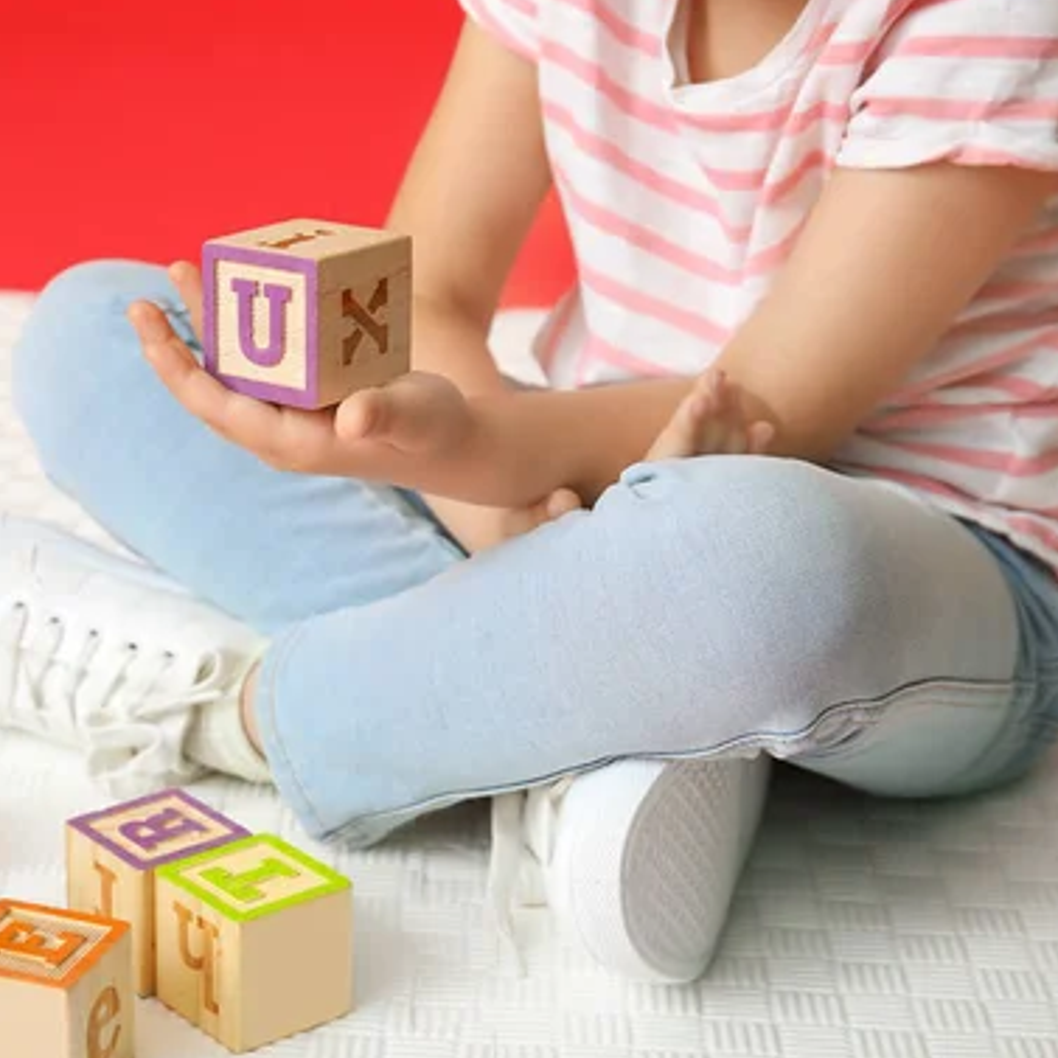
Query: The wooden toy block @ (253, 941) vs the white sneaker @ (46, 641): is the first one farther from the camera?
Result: no
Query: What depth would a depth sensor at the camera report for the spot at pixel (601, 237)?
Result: 1.30m
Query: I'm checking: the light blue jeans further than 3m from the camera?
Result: no
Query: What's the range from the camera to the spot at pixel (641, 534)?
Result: 1.13m
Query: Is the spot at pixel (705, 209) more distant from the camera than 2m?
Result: no
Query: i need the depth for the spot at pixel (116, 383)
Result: 1.34m
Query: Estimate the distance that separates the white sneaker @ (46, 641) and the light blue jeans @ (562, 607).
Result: 0.26m
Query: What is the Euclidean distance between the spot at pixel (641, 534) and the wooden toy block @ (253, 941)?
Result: 0.19m
